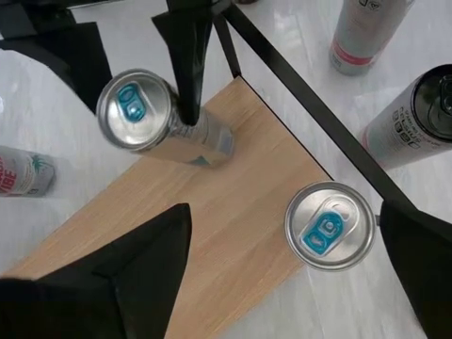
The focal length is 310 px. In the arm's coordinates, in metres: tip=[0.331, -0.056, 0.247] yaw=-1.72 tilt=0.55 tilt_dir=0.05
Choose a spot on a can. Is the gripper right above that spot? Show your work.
Can: pixel (329, 219)
Where the gripper would land: (288, 224)
Error right in the picture ≈ 0.023 m
Error up in the picture ≈ 0.002 m
Picture right, in the arm's axes = (cos(yaw), sin(yaw)) = (cos(-1.72), sin(-1.72)) = (-0.149, -0.989)
Picture up, in the arm's axes = (-sin(yaw), cos(yaw)) = (0.989, -0.149)
Move = error right × picture right + error up × picture up = 0.023 × (-0.149, -0.989) + 0.002 × (0.989, -0.149) = (-0.001, -0.023) m
New position = tip + move = (0.331, -0.056) + (-0.001, -0.023) = (0.330, -0.079) m
Length of the move = √((-0.001)² + (-0.023)²) = 0.023 m
Lined up (within 0.02 m)? 0.023 ≥ 0.02, so no
